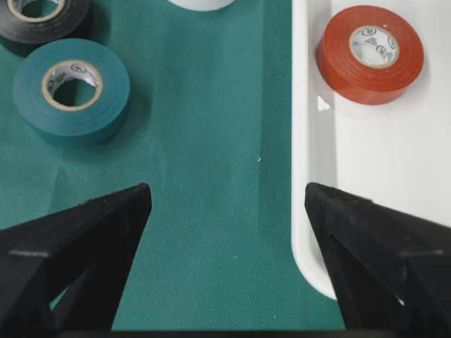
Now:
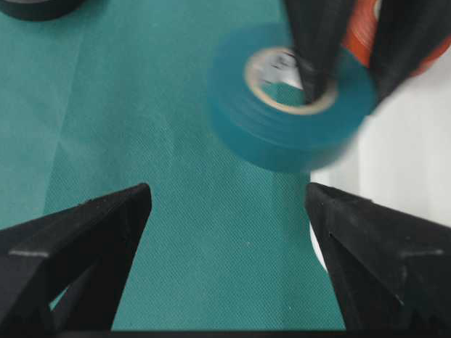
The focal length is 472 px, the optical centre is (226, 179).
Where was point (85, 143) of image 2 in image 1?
[84, 165]
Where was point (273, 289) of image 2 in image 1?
[259, 298]
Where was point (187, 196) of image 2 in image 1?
[179, 214]
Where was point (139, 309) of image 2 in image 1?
[134, 318]
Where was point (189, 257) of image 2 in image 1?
[181, 270]
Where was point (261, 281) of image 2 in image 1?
[248, 291]
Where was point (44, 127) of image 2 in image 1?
[47, 150]
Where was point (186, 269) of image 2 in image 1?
[178, 281]
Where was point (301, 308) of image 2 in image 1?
[286, 316]
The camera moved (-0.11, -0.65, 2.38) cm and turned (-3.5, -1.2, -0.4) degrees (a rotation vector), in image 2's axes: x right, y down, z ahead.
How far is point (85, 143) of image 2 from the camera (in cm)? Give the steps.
In image 1: (84, 165)
Lens distortion: small
With the camera's turn undone = (84, 165) rotated by (3.5, 1.2, 0.4) degrees = (94, 135)
Disparity in x = 94 − 85 = 9 px, too small to triangulate
Depth ≈ 27.9 cm
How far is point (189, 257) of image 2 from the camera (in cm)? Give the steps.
In image 1: (181, 270)
Lens distortion: small
With the camera's turn undone = (181, 270) rotated by (3.5, 1.2, 0.4) degrees = (191, 240)
Disparity in y = 240 − 257 = -17 px
Pixels from centre = 240 − 179 = 61 px
Depth = (focal length × move down − pixels from centre × move ahead) ÷ disparity = (472 × (-0.65) − 61 × 2.38) ÷ (-17) = (-306.8 − 145.18) ÷ (-17) = -451.98 ÷ (-17) = 26.6 cm
